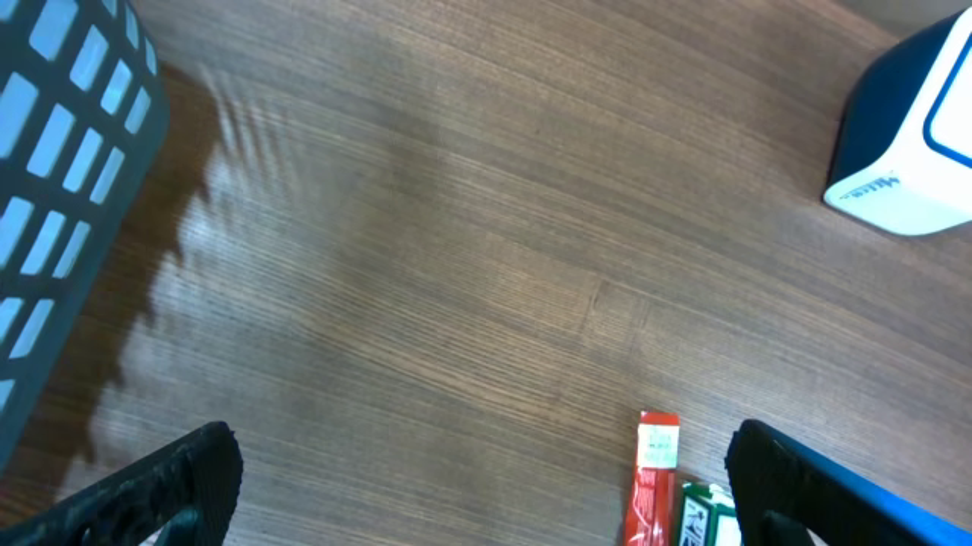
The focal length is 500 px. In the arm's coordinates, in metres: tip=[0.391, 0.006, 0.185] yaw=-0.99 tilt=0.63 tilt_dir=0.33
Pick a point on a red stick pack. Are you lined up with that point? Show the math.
Red stick pack: at (653, 490)
Spot straight below the gripper: (422, 381)
Offset right in the picture ~ 0.142 m
Offset up in the picture ~ -0.066 m
Picture right, in the arm's axes = (cos(yaw), sin(yaw)) = (cos(-0.99), sin(-0.99)) = (0.549, -0.836)
Picture up, in the arm's axes = (-sin(yaw), cos(yaw)) = (0.836, 0.549)
Move = offset right * picture right + offset up * picture up = 0.142 * (0.549, -0.836) + (-0.066) * (0.836, 0.549) = (0.023, -0.155) m
Goal = tip + move = (0.391, 0.006) + (0.023, -0.155) = (0.414, -0.149) m
Length of the move = sqrt(0.023**2 + (-0.155)**2) = 0.157 m
Lined up (within 0.02 m)? 0.157 >= 0.02, so no
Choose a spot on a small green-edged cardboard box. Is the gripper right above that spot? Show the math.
Small green-edged cardboard box: at (710, 525)
Spot straight below the gripper: (422, 381)
Offset right in the picture ~ 0.161 m
Offset up in the picture ~ -0.078 m
Picture right, in the arm's axes = (cos(yaw), sin(yaw)) = (cos(-0.99), sin(-0.99)) = (0.549, -0.836)
Picture up, in the arm's axes = (-sin(yaw), cos(yaw)) = (0.836, 0.549)
Move = offset right * picture right + offset up * picture up = 0.161 * (0.549, -0.836) + (-0.078) * (0.836, 0.549) = (0.023, -0.177) m
Goal = tip + move = (0.391, 0.006) + (0.023, -0.177) = (0.414, -0.171) m
Length of the move = sqrt(0.023**2 + (-0.177)**2) = 0.178 m
Lined up (within 0.02 m)? 0.178 >= 0.02, so no
